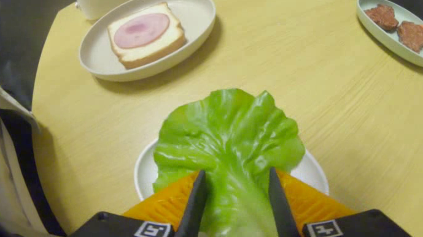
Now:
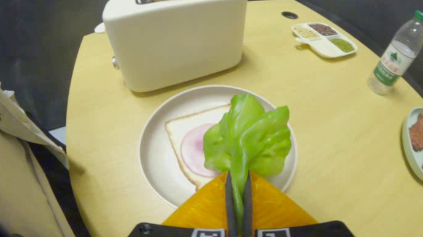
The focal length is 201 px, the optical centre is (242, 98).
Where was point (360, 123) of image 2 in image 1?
[303, 8]
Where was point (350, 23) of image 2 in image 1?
out of view
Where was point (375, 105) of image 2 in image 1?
out of view
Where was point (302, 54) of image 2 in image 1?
out of view
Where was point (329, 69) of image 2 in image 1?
out of view
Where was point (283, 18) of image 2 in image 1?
out of view
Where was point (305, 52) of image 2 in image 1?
out of view
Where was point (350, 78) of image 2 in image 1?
out of view
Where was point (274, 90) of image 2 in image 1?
out of view
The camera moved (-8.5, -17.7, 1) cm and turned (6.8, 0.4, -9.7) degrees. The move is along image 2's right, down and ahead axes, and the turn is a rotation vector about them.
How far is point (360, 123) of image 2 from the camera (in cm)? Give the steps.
Match in image 1: (303, 8)
Lens distortion: too large to triangulate
Depth by eye ~ 32.4 cm
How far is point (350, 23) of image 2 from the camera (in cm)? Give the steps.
Match in image 1: out of view, so can't triangulate
Depth by eye ~ 61.0 cm
